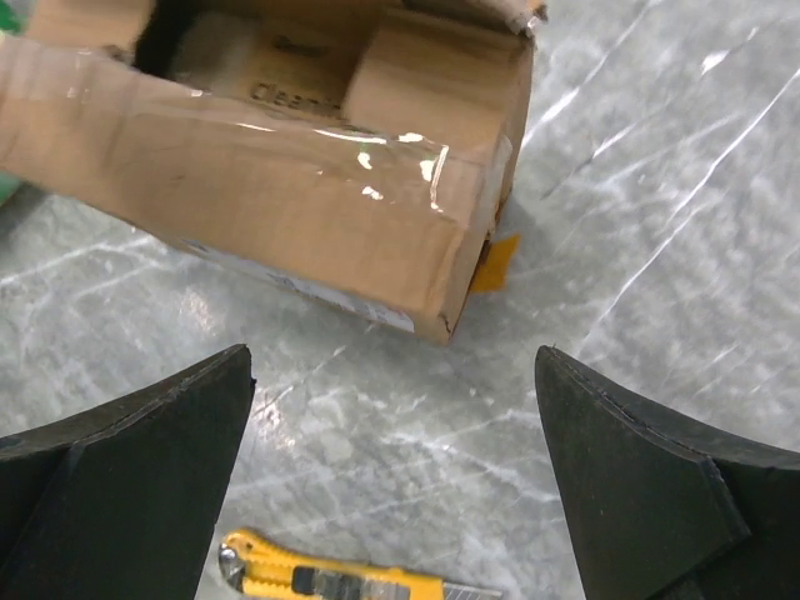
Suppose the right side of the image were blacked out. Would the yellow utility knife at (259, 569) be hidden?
no
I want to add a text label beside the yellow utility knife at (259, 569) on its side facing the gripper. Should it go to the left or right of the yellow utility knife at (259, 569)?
right
